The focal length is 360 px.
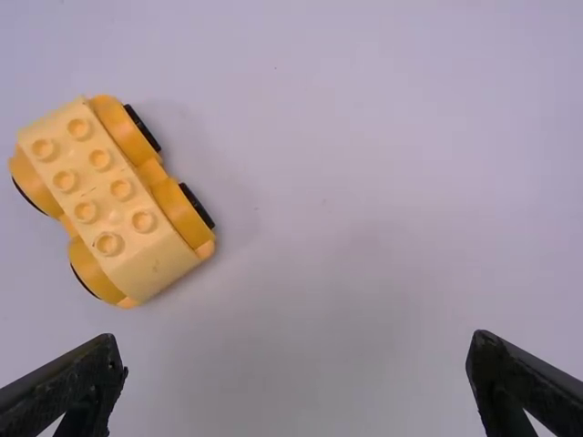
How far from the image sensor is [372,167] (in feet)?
0.653

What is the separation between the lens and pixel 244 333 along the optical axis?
180mm

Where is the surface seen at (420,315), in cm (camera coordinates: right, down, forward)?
(6.8, 4.9, 19.0)

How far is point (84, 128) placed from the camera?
14.6 cm

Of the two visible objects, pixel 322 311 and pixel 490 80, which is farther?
pixel 490 80

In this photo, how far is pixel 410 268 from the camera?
7.60 inches

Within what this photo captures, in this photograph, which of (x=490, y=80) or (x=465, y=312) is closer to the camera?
(x=465, y=312)

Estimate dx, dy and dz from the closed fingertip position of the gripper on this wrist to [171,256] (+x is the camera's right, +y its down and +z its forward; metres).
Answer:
(-0.051, -0.021, 0.053)

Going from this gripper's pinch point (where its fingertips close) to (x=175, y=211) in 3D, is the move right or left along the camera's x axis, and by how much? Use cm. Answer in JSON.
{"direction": "left", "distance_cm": 5.0}

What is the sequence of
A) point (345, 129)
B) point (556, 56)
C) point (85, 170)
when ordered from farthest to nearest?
point (556, 56), point (345, 129), point (85, 170)

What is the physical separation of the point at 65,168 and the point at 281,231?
3.98 inches

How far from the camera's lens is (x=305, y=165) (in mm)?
196

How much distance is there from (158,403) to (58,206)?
10.3 cm

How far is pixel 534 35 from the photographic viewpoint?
22.4 cm

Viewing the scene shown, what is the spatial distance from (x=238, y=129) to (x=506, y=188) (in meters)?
0.157

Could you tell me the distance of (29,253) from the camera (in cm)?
17.5

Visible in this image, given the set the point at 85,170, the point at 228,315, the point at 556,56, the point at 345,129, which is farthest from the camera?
the point at 556,56

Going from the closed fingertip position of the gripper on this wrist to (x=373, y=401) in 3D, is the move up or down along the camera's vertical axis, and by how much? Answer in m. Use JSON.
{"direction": "down", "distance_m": 0.057}

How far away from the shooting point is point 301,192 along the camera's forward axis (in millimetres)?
193

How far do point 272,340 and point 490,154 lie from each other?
16.3 cm

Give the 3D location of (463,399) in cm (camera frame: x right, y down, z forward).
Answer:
(9.0, 9.3, 18.6)

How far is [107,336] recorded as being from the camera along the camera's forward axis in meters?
0.091

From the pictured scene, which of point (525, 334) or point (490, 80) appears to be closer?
point (525, 334)

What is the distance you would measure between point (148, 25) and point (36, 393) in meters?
0.197

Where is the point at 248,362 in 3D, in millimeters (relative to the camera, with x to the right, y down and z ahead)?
(-22, 70, 178)

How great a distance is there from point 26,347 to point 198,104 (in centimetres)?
14.8

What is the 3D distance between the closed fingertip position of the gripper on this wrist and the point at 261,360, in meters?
0.092
